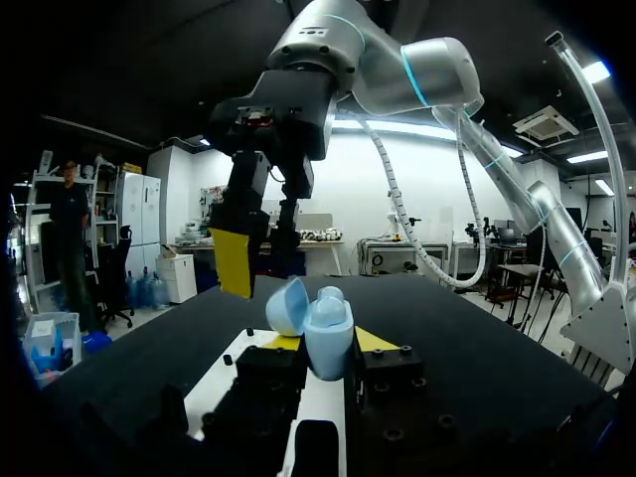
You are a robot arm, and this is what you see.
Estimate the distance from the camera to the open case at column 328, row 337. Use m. 0.08
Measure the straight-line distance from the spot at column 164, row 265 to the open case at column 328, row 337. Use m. 2.92
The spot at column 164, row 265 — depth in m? 2.05
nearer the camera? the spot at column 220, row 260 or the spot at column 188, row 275 spot at column 220, row 260
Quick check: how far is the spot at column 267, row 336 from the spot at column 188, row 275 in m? 2.78
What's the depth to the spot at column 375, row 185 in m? 3.11
